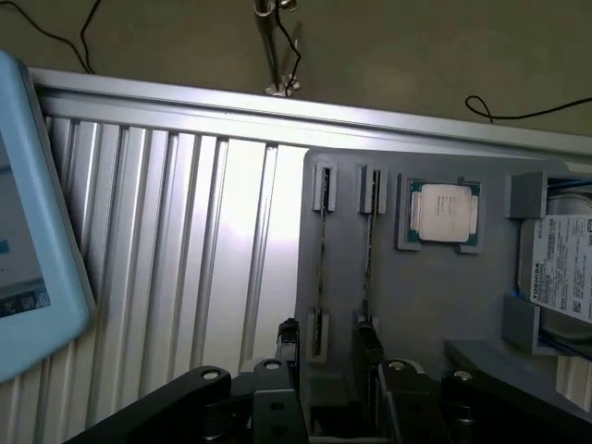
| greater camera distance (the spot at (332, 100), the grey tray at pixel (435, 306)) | The spot at (332, 100) |
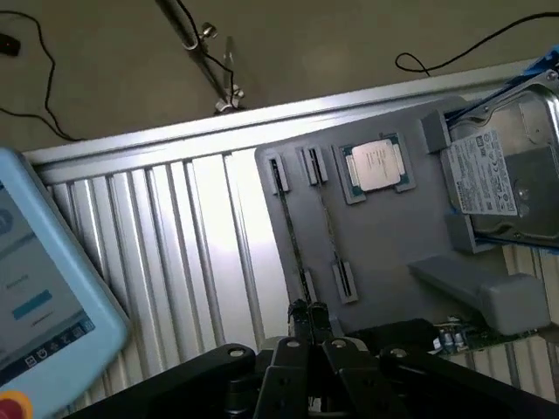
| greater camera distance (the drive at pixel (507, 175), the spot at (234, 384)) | The drive at pixel (507, 175) |
